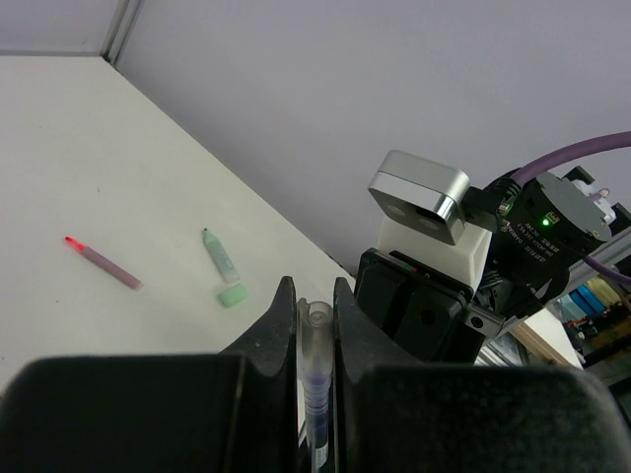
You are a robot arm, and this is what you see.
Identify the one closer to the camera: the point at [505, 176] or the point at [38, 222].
The point at [505, 176]
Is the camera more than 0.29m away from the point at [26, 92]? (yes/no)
Yes
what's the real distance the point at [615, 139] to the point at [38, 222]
0.547m
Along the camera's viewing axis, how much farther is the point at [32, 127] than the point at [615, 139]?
0.367m
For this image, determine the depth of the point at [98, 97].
0.684m
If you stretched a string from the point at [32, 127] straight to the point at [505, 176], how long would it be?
0.626m
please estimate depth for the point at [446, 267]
0.200m
